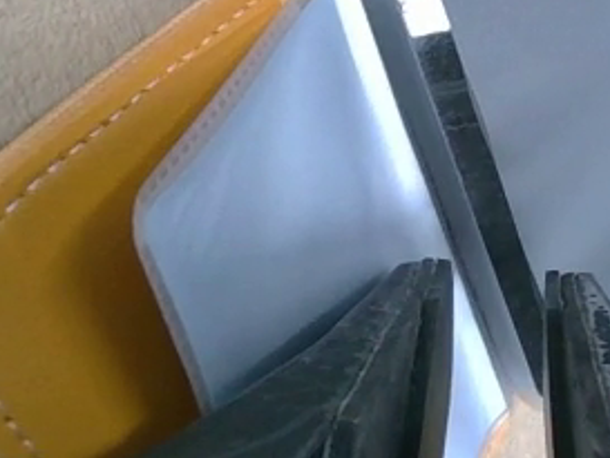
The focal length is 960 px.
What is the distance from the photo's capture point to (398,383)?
0.11 m

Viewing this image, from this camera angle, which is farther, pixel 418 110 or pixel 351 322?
pixel 418 110

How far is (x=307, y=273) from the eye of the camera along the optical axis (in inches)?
5.19

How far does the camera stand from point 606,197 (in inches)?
6.47

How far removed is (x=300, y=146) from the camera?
12.9cm

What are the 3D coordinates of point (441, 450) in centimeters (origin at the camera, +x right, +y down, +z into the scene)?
(2.0, 3.3, 14.5)

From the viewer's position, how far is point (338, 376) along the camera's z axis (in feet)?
0.33

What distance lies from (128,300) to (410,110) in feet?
0.16

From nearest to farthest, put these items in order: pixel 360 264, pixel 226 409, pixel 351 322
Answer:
pixel 226 409
pixel 351 322
pixel 360 264

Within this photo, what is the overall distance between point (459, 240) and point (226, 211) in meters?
0.05

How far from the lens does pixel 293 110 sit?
0.13 m

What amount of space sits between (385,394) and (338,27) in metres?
0.06

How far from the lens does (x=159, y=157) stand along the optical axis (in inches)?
4.74

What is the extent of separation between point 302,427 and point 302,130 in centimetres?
5.1

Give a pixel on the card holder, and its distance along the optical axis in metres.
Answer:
(10, 302), 0.112 metres

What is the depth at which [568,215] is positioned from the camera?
16.2 centimetres

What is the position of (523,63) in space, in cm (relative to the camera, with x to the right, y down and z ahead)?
(3.4, -2.5, 14.5)
